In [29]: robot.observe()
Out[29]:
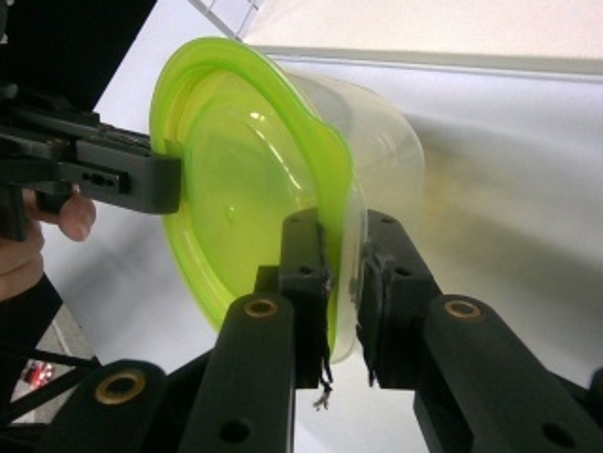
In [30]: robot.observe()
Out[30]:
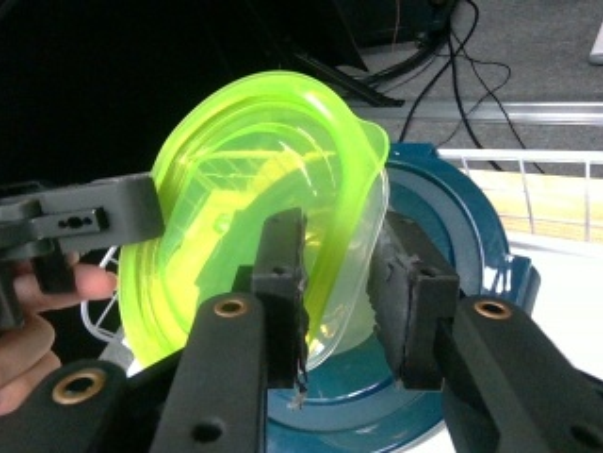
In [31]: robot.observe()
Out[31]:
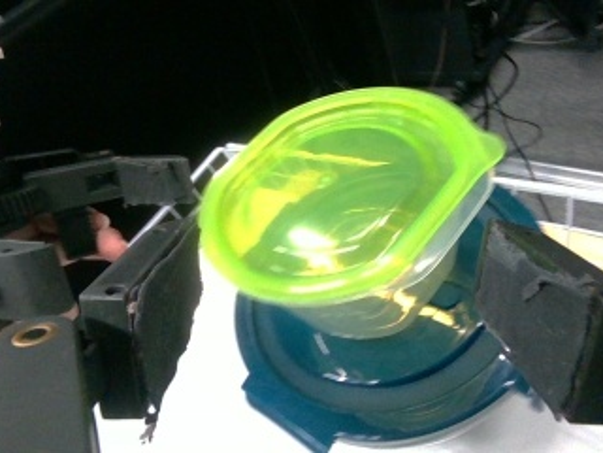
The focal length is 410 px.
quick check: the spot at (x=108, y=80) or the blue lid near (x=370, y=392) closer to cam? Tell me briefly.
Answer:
That would be the blue lid near (x=370, y=392).
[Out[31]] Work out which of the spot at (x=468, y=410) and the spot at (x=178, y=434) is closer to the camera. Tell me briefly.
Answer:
Pretty sure it's the spot at (x=468, y=410).
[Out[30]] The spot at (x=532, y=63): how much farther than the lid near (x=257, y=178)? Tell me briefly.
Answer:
About 123.6 centimeters further away.
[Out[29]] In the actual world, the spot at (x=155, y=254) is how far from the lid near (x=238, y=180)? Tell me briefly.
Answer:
Straight line: 17.5 centimeters.
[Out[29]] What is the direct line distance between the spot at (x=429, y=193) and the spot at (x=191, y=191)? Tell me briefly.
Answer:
About 10.2 centimeters.
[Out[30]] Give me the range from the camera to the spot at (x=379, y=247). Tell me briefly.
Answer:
9.5 centimeters, roughly.
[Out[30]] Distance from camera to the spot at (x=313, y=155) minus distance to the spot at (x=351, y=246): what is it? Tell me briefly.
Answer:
It's 2.3 centimeters deeper.
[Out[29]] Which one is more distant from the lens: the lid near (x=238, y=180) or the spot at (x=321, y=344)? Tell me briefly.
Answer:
The lid near (x=238, y=180), it's more distant.
